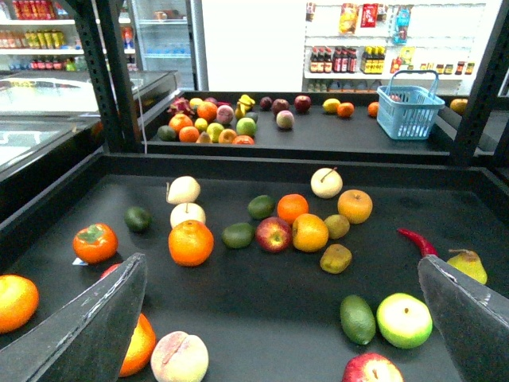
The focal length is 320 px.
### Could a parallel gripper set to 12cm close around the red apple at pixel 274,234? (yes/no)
Yes.

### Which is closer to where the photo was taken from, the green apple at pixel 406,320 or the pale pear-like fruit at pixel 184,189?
The green apple.

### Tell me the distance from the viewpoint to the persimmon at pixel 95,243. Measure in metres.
Approx. 0.662m.

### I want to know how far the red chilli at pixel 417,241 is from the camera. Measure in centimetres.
Approx. 72.8cm.

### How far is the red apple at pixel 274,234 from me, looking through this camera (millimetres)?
Approx. 704mm.

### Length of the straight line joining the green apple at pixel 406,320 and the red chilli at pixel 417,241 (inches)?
Approx. 10.6in.

